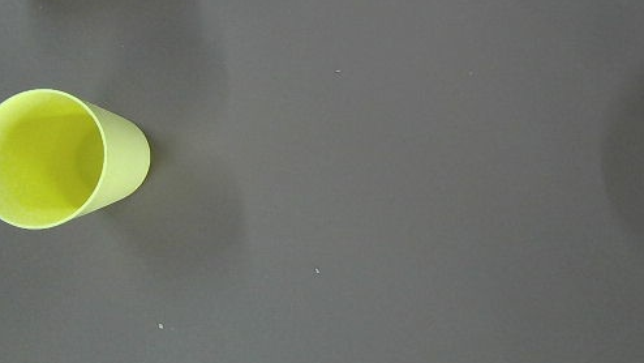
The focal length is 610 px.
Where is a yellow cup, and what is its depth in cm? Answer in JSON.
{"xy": [50, 158], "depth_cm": 38.0}
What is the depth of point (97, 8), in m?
0.42
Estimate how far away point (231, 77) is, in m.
0.41
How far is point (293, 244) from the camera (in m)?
0.40
